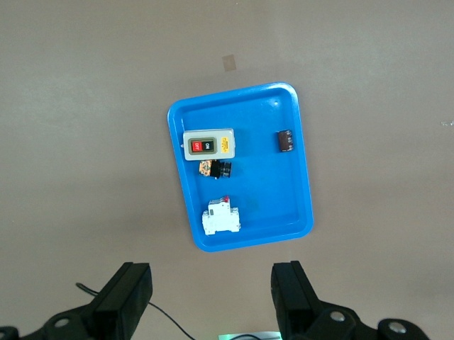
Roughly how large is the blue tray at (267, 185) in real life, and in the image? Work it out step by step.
Physical span ~ 33.0 cm
Edges: (229, 91), (255, 244)
Span in the image = sqrt((255 - 229)**2 + (244 - 91)**2) = 155 px
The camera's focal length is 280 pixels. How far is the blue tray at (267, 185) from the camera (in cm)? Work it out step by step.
Distance = focal length * physical span / span in the image = 280 * 33.0 / 155 = 59.6 cm
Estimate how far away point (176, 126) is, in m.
0.557
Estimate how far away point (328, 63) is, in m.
0.554
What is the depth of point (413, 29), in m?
0.540
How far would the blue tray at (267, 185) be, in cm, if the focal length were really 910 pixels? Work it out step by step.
Distance = focal length * physical span / span in the image = 910 * 33.0 / 155 = 193.7 cm
